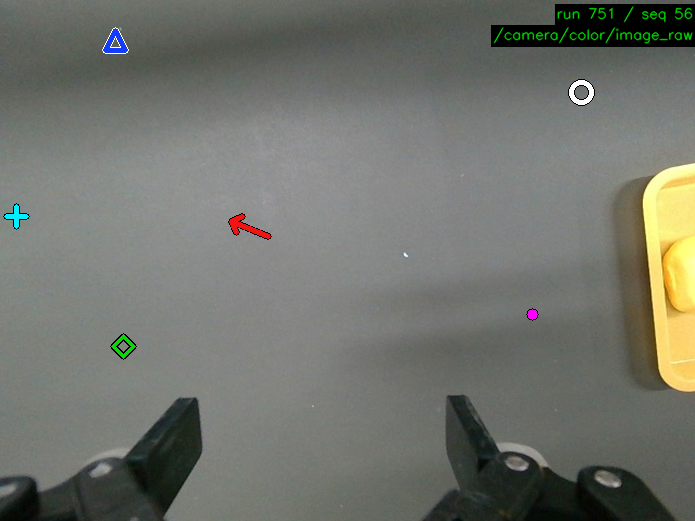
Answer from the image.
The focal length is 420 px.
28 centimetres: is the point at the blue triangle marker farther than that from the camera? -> Yes
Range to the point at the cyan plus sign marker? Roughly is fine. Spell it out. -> Fifty-two centimetres
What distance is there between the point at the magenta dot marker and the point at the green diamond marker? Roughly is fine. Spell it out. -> Fifty-two centimetres
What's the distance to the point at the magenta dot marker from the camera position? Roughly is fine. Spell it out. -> Fifty-one centimetres
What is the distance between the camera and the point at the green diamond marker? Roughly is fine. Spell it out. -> Fifty-four centimetres
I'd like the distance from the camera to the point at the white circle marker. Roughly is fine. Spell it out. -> Forty-eight centimetres
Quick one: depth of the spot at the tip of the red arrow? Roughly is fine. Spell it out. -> Fifty-one centimetres
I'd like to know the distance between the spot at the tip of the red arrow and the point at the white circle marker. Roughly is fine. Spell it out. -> Forty-four centimetres
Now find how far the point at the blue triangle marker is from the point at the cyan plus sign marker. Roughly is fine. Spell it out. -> Twenty-five centimetres
